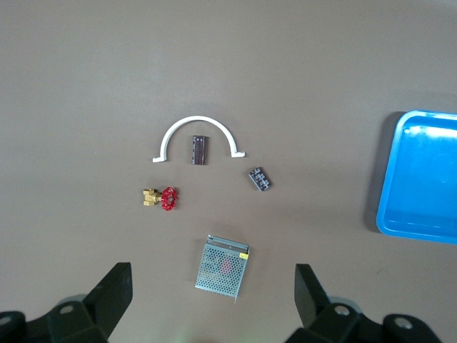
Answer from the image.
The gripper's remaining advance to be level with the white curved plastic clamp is 42.9 cm.
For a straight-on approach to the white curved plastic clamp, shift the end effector 2.0 cm to the right and 6.8 cm up.
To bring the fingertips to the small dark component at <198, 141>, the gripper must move 5.8 cm to the left, 9.5 cm up and 43.3 cm forward.
